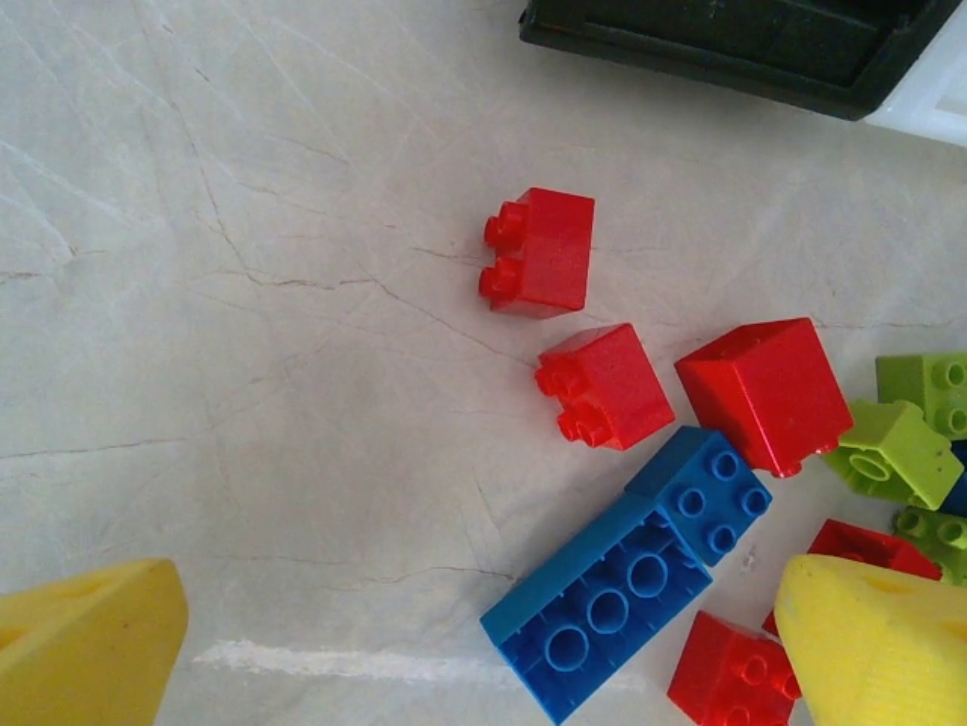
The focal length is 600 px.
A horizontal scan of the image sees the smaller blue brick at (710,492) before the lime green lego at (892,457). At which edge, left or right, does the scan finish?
right

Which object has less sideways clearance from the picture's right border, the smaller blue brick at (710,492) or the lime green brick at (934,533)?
the lime green brick

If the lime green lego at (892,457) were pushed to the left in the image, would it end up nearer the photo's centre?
yes

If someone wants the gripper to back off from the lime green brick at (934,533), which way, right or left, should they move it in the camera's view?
left

